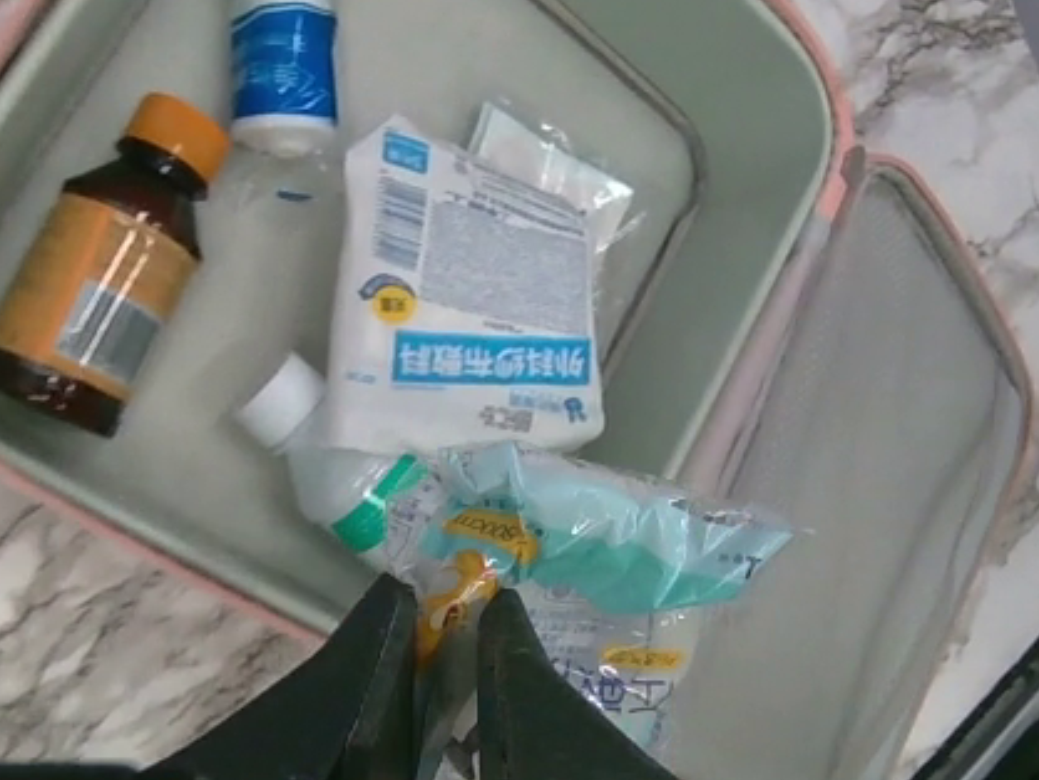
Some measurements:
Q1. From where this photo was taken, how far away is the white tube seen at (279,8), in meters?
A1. Relative to the camera, the white tube seen at (279,8) sits at a depth of 0.294 m.

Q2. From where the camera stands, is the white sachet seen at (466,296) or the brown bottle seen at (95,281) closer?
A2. In the comparison between the white sachet seen at (466,296) and the brown bottle seen at (95,281), the closer to the camera is the brown bottle.

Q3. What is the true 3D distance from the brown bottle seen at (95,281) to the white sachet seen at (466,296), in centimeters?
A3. The brown bottle seen at (95,281) and the white sachet seen at (466,296) are 11.3 cm apart.

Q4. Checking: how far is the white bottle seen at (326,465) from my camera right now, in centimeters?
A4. From the lens, the white bottle seen at (326,465) is about 30.4 cm away.

